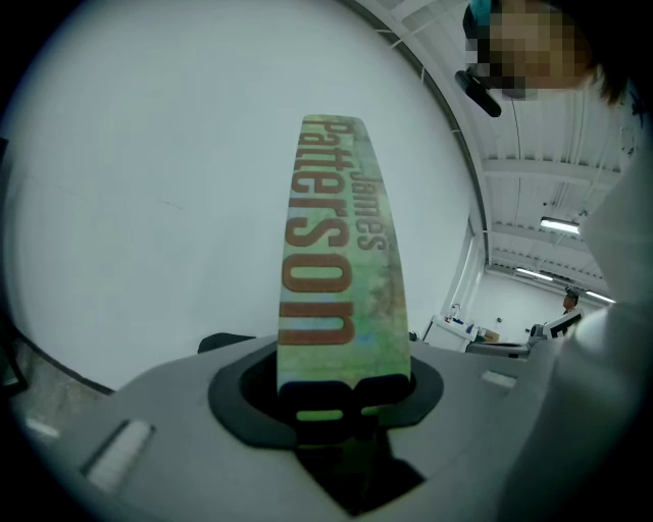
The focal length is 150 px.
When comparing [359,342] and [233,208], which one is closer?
[359,342]

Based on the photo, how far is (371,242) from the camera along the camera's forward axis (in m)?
0.076

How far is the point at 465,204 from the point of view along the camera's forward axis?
132.9 cm

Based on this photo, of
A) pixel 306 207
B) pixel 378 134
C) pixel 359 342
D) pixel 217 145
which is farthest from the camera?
pixel 378 134

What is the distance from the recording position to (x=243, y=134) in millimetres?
327

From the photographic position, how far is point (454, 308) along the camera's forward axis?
4.505 ft

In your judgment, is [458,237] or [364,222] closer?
[364,222]

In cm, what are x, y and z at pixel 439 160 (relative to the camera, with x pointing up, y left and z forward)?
(71.5, -83.3, 86.6)

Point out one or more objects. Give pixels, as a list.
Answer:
- white wall (153, 204)

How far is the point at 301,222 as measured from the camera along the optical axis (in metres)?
0.077

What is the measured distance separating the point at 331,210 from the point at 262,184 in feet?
1.331

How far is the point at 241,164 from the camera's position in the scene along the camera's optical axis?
35.0cm

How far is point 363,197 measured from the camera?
8.5cm

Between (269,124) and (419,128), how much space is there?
93.0 centimetres

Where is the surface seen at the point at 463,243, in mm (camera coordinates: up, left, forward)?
(174, -1668, 1491)

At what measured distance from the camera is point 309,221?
0.078 m

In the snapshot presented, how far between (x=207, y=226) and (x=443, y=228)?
56.54 inches

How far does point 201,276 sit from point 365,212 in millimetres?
466
